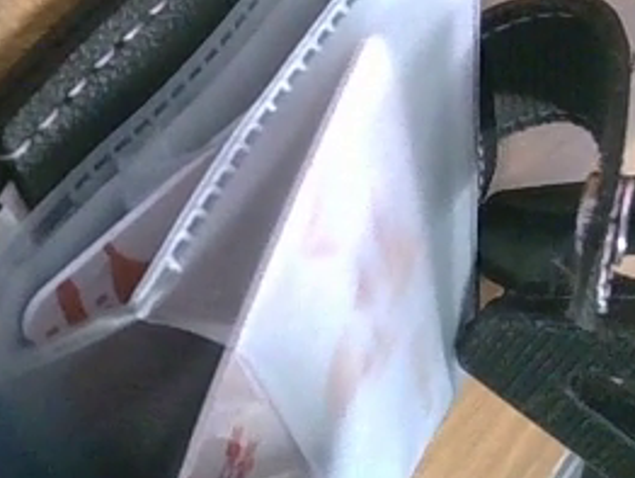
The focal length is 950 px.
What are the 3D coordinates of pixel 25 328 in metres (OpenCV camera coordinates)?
(-0.021, 0.007, 0.069)

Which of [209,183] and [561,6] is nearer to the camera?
[209,183]

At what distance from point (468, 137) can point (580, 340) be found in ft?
0.105

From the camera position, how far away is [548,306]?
0.131 m

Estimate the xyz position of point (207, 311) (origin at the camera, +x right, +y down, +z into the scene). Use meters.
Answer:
(-0.009, 0.006, 0.075)

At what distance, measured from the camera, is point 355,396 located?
4.19 inches

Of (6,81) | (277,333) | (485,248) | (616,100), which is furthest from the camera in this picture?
(485,248)

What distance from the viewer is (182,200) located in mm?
71

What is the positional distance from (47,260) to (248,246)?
0.054 feet

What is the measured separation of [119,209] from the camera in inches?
2.81

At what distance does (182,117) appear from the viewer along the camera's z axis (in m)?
0.075

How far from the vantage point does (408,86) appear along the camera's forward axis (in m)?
0.095

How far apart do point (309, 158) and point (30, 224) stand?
2.4 cm

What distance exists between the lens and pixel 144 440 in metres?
0.084

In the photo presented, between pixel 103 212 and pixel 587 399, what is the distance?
9.1cm

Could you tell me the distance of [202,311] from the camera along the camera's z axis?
0.075 m

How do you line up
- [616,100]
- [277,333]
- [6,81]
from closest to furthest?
[6,81]
[277,333]
[616,100]

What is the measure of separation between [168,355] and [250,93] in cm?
2.3

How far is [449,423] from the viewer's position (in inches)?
7.25

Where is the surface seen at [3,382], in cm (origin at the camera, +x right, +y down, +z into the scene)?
(-2.3, 1.1, 6.9)

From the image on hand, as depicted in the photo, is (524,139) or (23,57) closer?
(23,57)

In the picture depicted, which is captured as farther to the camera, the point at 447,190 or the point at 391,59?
the point at 447,190

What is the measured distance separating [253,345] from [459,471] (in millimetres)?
134
